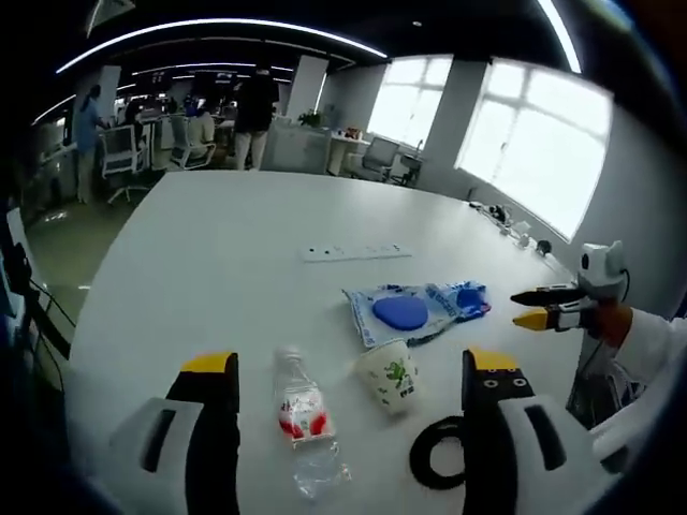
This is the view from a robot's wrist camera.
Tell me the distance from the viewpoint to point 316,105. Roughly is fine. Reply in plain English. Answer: 4.8 m from the camera.
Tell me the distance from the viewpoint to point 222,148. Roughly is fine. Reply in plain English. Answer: 2.2 m from the camera.
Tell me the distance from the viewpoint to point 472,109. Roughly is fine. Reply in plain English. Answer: 2.1 m from the camera.
